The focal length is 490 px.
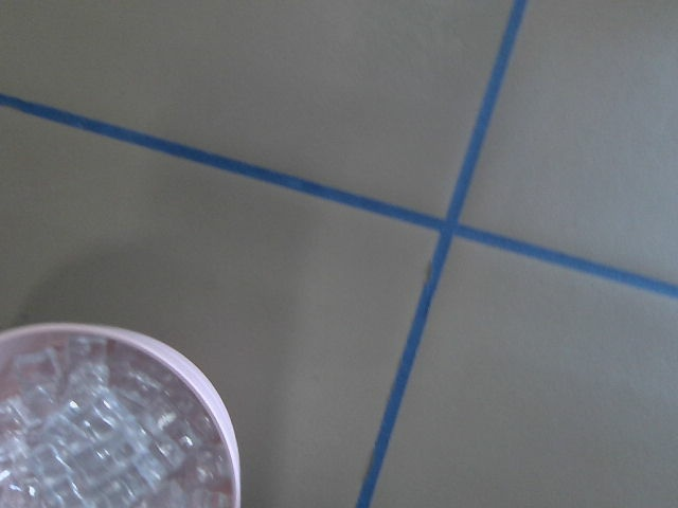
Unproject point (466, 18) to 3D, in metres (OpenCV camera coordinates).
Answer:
(0.095, -0.176, 0.368)

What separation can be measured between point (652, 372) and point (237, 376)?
315mm

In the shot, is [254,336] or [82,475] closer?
[82,475]

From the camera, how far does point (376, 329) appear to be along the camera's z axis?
372mm

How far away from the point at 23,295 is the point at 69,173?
0.100m

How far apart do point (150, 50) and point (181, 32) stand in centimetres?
2.7

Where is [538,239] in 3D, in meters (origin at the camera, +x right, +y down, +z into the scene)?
(0.150, -0.010, 0.370)

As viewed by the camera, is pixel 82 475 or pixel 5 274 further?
pixel 5 274

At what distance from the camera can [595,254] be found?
0.370 m

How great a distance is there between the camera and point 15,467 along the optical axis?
0.314 m

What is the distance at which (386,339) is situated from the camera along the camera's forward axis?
1.222 ft

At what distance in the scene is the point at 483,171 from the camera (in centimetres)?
36.9

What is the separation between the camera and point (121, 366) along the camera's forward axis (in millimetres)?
324

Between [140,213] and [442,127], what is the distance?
0.237 metres

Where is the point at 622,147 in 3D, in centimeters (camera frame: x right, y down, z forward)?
(21.2, -7.9, 36.8)

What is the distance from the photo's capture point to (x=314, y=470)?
14.74 inches

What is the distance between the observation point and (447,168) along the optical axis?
370 millimetres

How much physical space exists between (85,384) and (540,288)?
1.077 feet

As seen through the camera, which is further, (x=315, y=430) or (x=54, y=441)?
(x=315, y=430)

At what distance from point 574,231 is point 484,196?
0.239ft

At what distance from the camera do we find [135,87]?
37.0cm
